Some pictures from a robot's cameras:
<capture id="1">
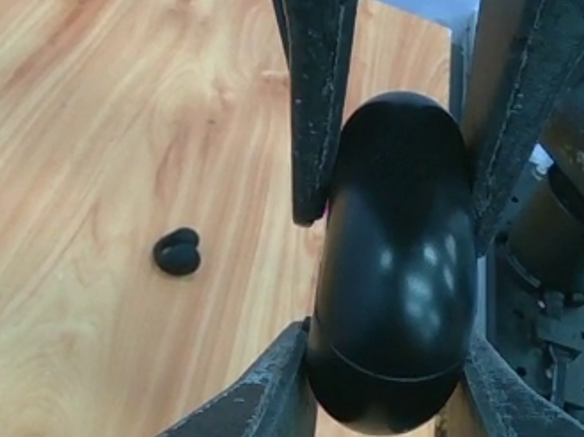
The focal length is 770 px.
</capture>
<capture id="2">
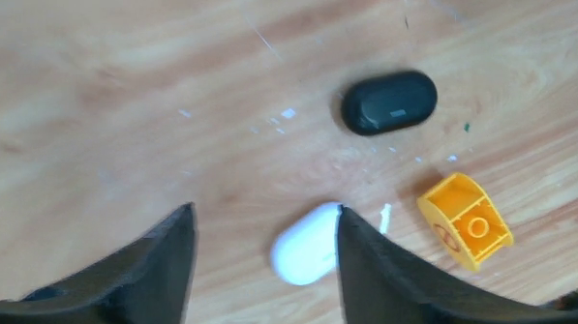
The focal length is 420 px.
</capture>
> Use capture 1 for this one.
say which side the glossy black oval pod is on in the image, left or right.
right
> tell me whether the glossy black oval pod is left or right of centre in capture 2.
right
